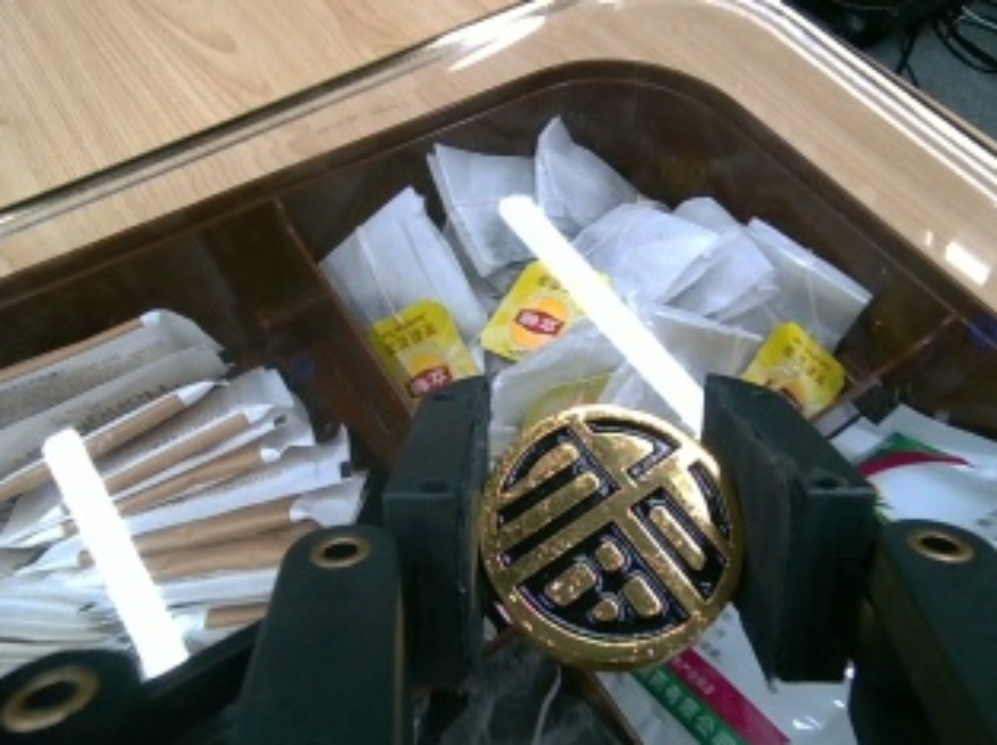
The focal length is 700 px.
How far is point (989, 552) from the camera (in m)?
0.066
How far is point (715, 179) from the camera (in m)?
0.214
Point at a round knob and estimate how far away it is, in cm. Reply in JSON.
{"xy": [606, 536], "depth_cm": 8.5}
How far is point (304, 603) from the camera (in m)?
0.061
